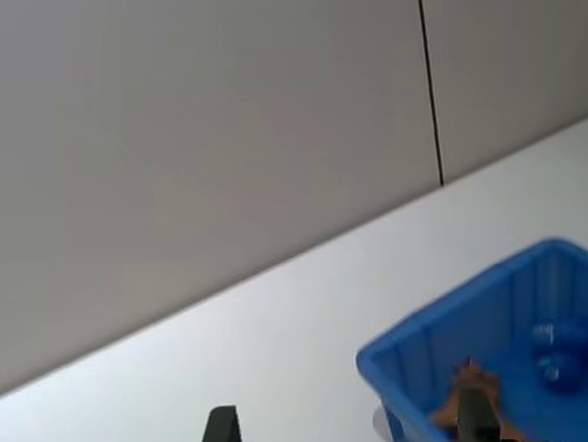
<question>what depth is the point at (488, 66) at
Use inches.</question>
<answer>22.8 inches</answer>
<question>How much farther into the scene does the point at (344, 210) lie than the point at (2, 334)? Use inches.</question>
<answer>3.8 inches</answer>
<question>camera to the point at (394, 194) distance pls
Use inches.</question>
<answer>23.5 inches</answer>
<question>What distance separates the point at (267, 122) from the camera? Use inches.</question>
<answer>20.0 inches</answer>
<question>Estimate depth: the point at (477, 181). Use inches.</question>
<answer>23.1 inches</answer>
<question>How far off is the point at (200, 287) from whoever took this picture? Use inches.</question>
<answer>21.4 inches</answer>
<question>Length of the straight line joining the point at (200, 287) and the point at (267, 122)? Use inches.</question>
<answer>6.9 inches</answer>
